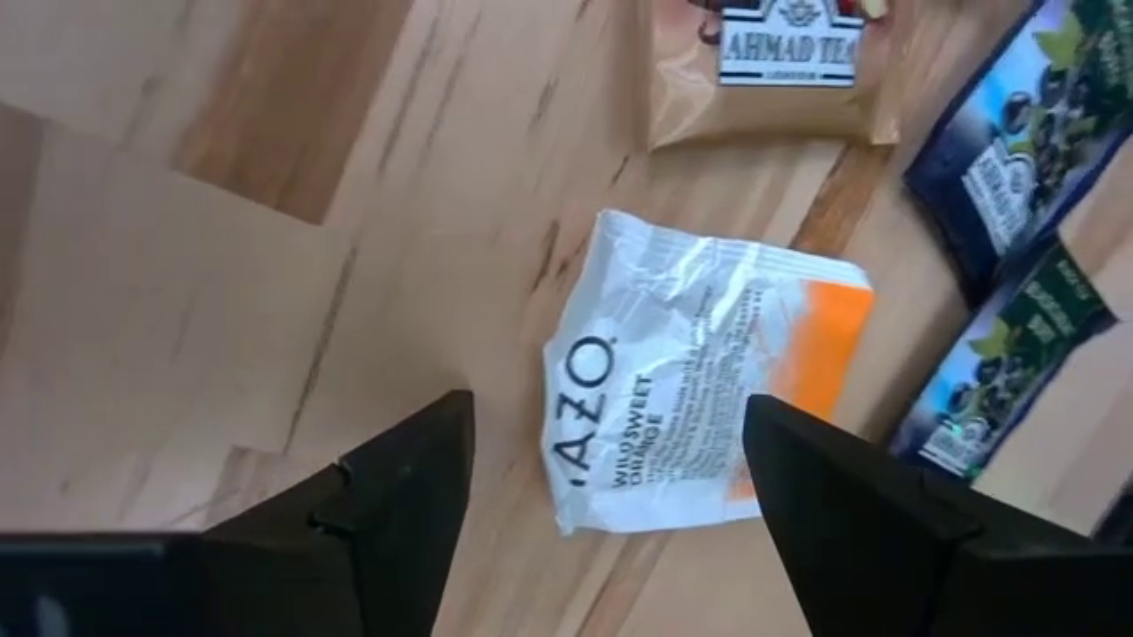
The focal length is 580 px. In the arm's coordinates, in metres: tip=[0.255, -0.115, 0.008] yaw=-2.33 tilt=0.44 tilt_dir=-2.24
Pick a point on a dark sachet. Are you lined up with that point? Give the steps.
Dark sachet: pixel (1029, 135)
Going straight down, the gripper lands at: (613, 414)
Error right in the picture ≈ 0.103 m
Error up in the picture ≈ 0.052 m
Picture right, in the arm's axes = (cos(yaw), sin(yaw)) = (cos(-2.33), sin(-2.33)) = (-0.688, -0.725)
Picture up, in the arm's axes = (-sin(yaw), cos(yaw)) = (0.725, -0.688)
Move = error right × picture right + error up × picture up = 0.103 × (-0.688, -0.725) + 0.052 × (0.725, -0.688) = (-0.033, -0.110) m
Target = tip + move = (0.255, -0.115) + (-0.033, -0.110) = (0.222, -0.225) m
Length of the move = √((-0.033)² + (-0.110)²) = 0.115 m
Lined up (within 0.02 m)? 0.115 ≥ 0.02, so no
